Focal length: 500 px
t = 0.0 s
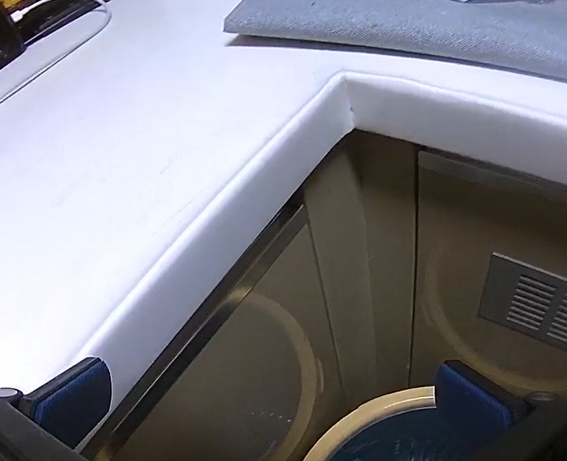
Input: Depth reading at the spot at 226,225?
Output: approx. 23 cm
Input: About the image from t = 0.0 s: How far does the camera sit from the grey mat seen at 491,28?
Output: approx. 26 cm
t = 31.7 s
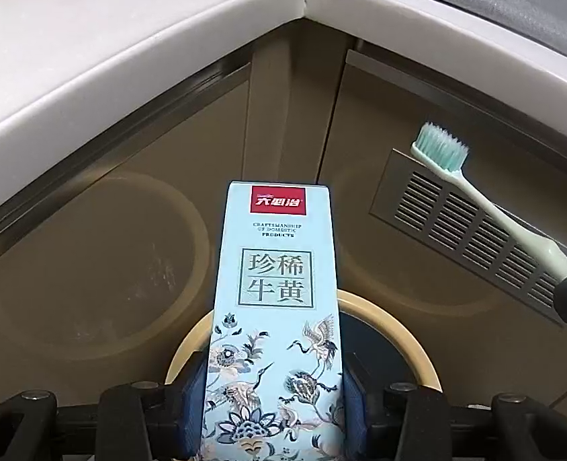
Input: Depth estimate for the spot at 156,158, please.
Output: approx. 32 cm
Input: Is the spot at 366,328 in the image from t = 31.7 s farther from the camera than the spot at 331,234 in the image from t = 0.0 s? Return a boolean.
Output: true
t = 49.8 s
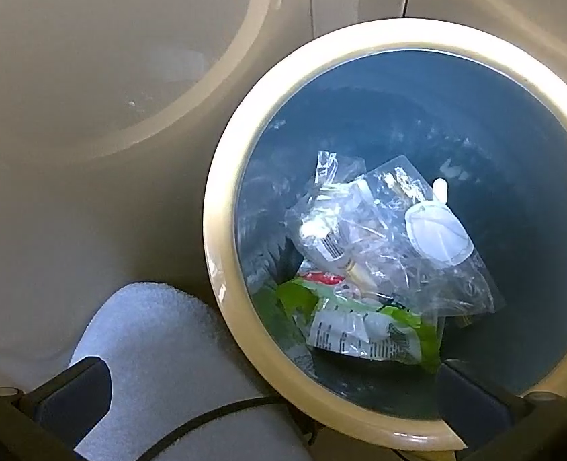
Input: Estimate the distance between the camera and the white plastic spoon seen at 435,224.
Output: approx. 46 cm
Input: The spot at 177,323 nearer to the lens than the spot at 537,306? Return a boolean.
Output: true
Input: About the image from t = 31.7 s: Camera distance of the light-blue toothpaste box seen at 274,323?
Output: approx. 14 cm
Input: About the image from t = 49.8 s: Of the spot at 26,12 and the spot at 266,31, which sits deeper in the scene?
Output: the spot at 266,31
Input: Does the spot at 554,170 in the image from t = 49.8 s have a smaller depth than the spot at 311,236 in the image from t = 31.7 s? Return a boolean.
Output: false
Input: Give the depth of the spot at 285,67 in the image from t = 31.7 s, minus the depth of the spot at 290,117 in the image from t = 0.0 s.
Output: 15 cm
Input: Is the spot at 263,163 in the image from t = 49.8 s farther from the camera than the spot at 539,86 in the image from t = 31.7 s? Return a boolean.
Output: true
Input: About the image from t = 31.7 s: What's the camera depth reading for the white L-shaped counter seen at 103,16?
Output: approx. 27 cm
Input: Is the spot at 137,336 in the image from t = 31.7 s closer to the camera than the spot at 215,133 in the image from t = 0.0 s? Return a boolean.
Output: false
